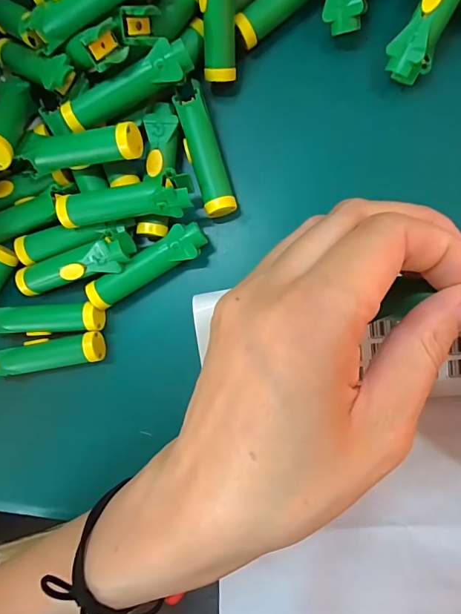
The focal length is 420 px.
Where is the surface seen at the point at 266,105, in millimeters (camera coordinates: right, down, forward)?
(23, -131, 277)

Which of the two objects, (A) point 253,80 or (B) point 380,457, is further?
(A) point 253,80

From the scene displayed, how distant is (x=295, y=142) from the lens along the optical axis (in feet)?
0.92

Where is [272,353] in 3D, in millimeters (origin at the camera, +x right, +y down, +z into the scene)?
(11, 12, 111)

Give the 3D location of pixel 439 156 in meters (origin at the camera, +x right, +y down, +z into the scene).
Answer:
(0.131, -0.094, 0.264)

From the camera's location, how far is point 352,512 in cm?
25.3

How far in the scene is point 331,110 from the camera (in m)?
0.27

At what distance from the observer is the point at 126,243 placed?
0.26 metres

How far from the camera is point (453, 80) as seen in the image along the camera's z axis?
0.816 feet

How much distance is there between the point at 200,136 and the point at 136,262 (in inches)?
3.35

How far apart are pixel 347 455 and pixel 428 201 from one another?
0.693 feet

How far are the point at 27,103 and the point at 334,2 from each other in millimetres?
195

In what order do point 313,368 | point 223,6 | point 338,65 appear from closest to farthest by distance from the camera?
point 313,368 < point 223,6 < point 338,65

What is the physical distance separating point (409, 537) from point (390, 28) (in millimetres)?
301

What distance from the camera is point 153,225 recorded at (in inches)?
10.31

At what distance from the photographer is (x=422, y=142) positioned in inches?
10.40

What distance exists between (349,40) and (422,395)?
22.9 cm

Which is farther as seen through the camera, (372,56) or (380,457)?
(372,56)

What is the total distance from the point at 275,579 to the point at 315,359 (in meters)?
0.21

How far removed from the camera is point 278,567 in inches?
10.10

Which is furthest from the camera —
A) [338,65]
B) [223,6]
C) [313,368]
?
[338,65]

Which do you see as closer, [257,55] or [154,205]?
[154,205]

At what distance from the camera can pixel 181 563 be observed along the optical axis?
0.14m
